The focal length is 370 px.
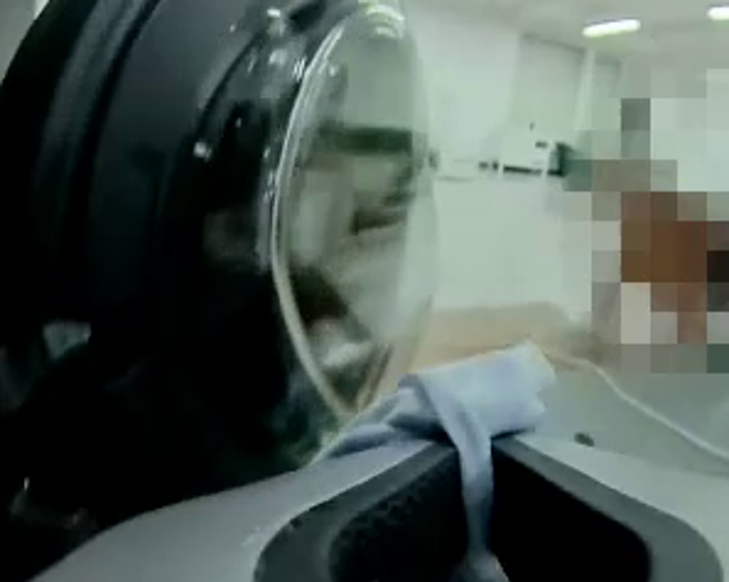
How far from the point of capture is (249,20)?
0.12m

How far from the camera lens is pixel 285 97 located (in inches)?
5.60

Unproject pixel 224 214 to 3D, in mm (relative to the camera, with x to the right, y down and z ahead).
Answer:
(-50, -26, 132)

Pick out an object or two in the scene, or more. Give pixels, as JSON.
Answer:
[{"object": "cloth", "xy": [477, 539]}]

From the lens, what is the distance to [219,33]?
0.11 m

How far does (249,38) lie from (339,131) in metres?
0.06

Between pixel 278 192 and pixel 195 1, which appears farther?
pixel 278 192

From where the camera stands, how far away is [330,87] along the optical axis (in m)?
0.16

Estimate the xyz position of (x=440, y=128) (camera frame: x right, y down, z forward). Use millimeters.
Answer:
(1151, -2631, 5558)

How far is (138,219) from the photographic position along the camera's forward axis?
10.8 cm

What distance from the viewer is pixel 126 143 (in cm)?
9.9

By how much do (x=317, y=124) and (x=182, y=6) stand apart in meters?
0.07

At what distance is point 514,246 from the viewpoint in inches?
93.82

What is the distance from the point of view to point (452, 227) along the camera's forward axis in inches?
109.40
